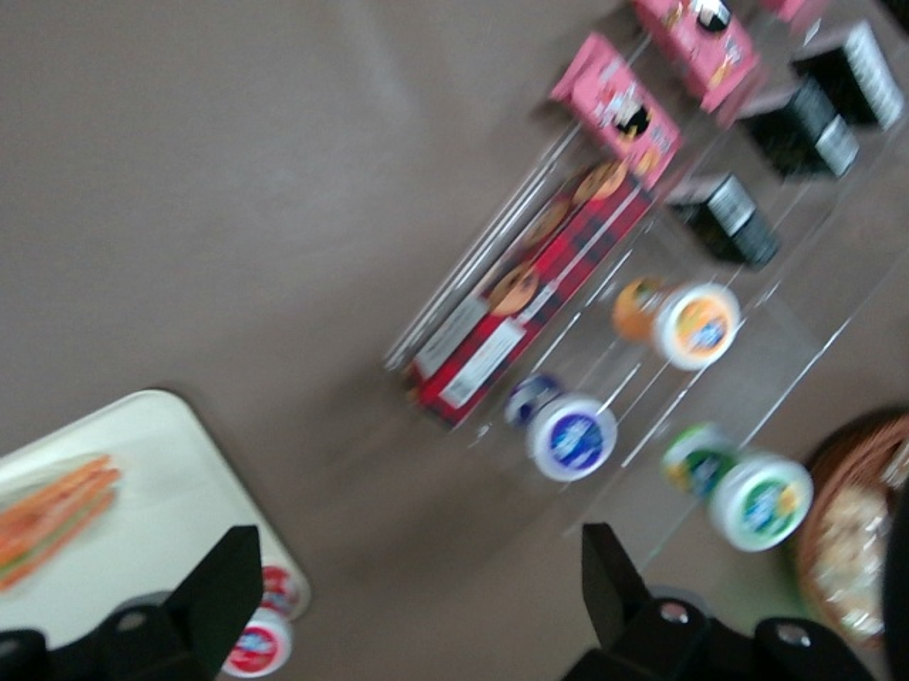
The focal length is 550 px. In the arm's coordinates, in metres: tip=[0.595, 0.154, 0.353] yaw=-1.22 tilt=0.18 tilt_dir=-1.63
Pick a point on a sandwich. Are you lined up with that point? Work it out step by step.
Sandwich: pixel (50, 518)
Where the gripper would land: (388, 324)
Error right in the picture ≈ -0.269 m
Error up in the picture ≈ -0.128 m
Picture right, in the arm's axes = (cos(yaw), sin(yaw)) = (cos(-1.22), sin(-1.22)) = (0.344, -0.939)
Picture up, in the arm's axes = (-sin(yaw), cos(yaw)) = (0.939, 0.344)
Move = error right × picture right + error up × picture up = -0.269 × (0.344, -0.939) + (-0.128) × (0.939, 0.344) = (-0.213, 0.209) m
Goal = tip + move = (0.595, 0.154) + (-0.213, 0.209) = (0.382, 0.363) m
Distance to move = √((-0.213)² + 0.209²) = 0.298 m
Lined up (within 0.02 m)? 0.298 ≥ 0.02, so no
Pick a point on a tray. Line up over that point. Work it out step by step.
Tray: pixel (171, 454)
Where the gripper would land: (388, 324)
Error right in the picture ≈ -0.200 m
Error up in the picture ≈ -0.108 m
Picture right, in the arm's axes = (cos(yaw), sin(yaw)) = (cos(-1.22), sin(-1.22)) = (0.344, -0.939)
Picture up, in the arm's axes = (-sin(yaw), cos(yaw)) = (0.939, 0.344)
Move = error right × picture right + error up × picture up = -0.200 × (0.344, -0.939) + (-0.108) × (0.939, 0.344) = (-0.170, 0.151) m
Goal = tip + move = (0.595, 0.154) + (-0.170, 0.151) = (0.425, 0.305) m
Distance to move = √((-0.170)² + 0.151²) = 0.227 m
Lined up before the move (within 0.02 m)? 0.227 ≥ 0.02, so no
